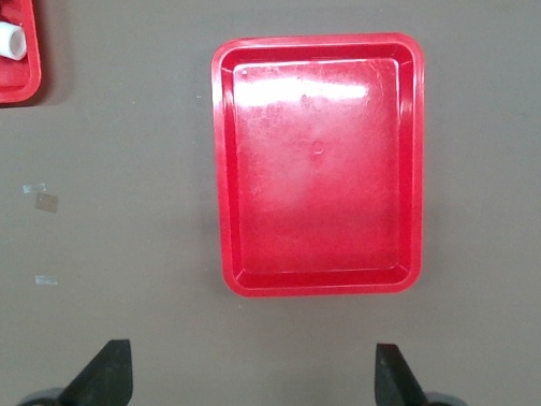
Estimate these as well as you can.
Euclidean the plain red tray at pixel 317,163–the spot at pixel 94,194 (inches) = 12.1
Euclidean the spot at pixel 406,23–the spot at pixel 288,314 (inches) = 16.7
Euclidean the spot at pixel 268,307–the spot at pixel 465,246 (inches) = 11.4
Euclidean the spot at pixel 364,207–the spot at pixel 464,199 (inches) = 5.4
depth to the plain red tray at pixel 317,163 (inches) = 22.0
